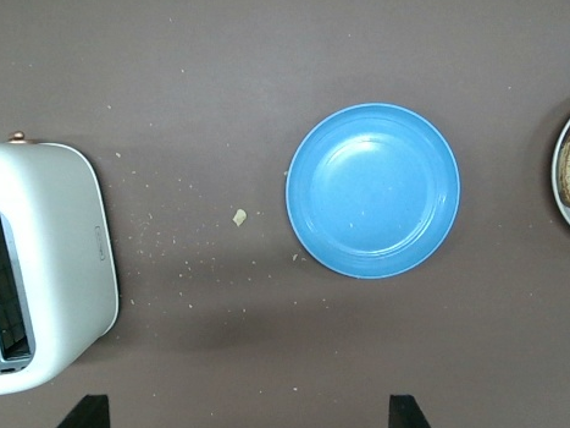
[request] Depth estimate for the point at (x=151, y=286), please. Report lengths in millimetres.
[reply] I'd estimate 565 millimetres.
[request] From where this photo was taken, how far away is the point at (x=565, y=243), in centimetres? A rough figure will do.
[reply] Depth: 58 centimetres.
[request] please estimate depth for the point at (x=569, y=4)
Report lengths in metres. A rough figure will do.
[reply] Maybe 0.54 metres.
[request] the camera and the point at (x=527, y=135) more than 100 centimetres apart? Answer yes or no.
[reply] no
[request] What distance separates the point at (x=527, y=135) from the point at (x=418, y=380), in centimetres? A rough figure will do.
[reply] Around 33 centimetres.
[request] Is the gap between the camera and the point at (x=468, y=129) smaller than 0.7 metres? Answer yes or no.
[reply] yes
